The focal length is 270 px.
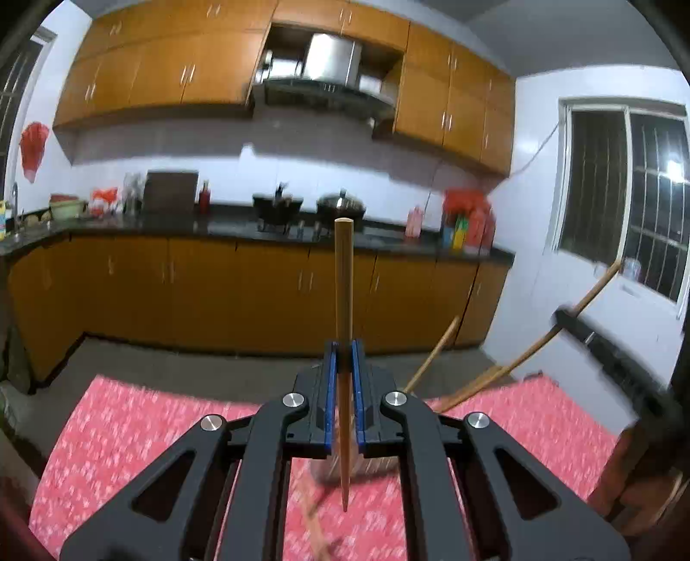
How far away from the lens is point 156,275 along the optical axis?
3.813ft

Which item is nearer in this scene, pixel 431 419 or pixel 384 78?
pixel 431 419

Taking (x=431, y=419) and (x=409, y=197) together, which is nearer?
(x=431, y=419)

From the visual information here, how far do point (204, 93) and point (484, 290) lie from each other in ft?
7.491

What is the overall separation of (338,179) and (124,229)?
1439 millimetres

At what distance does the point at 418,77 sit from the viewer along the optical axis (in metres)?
1.352

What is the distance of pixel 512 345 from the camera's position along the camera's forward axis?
5.644 feet

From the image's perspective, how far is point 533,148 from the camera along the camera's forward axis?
150.3 centimetres

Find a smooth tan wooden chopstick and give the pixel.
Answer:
[344,276]

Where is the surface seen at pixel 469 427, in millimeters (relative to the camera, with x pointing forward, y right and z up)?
(62, 36, -42)

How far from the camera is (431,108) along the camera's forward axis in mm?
1451

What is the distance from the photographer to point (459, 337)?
74.35 inches

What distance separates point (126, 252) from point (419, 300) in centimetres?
177.6

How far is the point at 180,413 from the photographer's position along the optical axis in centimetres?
36.0

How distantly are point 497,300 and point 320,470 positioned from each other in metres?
2.039

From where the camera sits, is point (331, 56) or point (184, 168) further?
point (184, 168)

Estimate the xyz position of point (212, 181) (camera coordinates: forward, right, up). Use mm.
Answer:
(1583, -909, 683)

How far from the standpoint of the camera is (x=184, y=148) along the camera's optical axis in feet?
4.739
